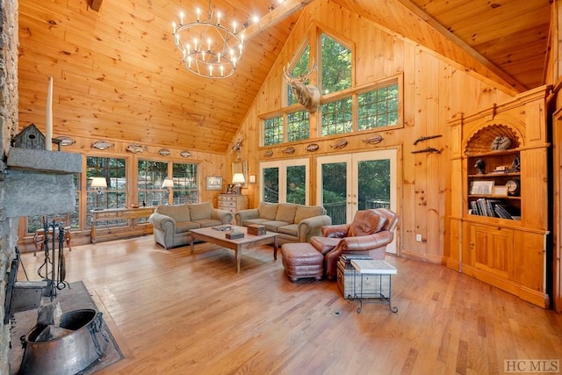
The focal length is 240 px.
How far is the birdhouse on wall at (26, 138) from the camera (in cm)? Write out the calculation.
Endpoints: (11, 139), (45, 139)
True span ≈ 20.0 cm
Apparent span = 45 - 11 = 34 px
Distance = focal length · true span / apparent span = 240 · 20.0 / 34 = 141.2 cm
